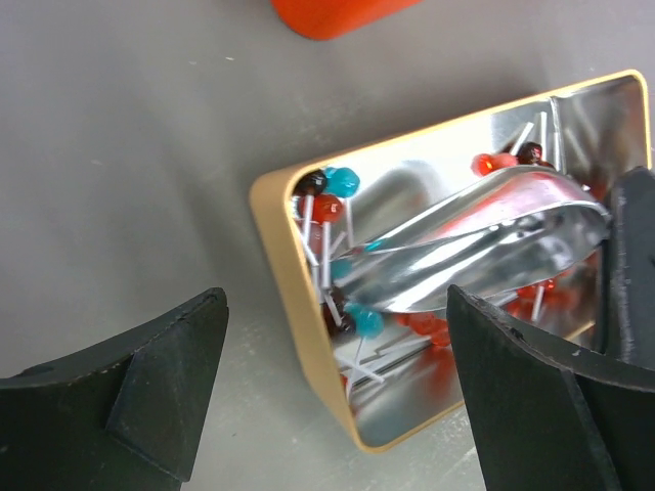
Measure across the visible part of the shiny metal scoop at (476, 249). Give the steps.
True size ≈ 9.5 cm
Edges: (371, 307), (583, 191)
Size in the image = √((583 - 371)² + (307 - 191)²) = 242 px
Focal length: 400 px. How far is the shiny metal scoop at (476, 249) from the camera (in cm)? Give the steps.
Distance from the camera = focal length × true size / size in the image = 400 × 9.5 / 242 = 15.7 cm
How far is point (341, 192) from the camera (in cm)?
17.9
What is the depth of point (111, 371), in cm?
7.6
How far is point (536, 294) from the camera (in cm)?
24.1
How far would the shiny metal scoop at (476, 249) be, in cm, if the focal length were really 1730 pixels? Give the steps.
Distance from the camera = focal length × true size / size in the image = 1730 × 9.5 / 242 = 67.9 cm
